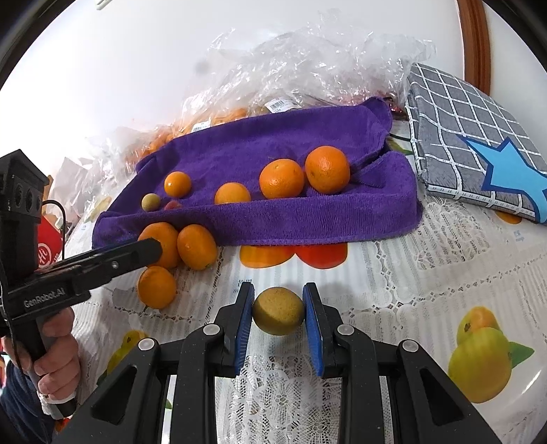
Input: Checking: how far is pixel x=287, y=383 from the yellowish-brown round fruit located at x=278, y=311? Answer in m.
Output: approx. 0.045 m
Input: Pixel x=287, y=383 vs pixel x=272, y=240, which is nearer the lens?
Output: pixel x=287, y=383
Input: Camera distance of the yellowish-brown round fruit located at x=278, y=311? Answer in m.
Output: approx. 0.098 m
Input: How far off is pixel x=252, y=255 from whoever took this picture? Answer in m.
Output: approx. 0.165 m
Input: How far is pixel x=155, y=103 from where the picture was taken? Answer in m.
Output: approx. 0.424 m
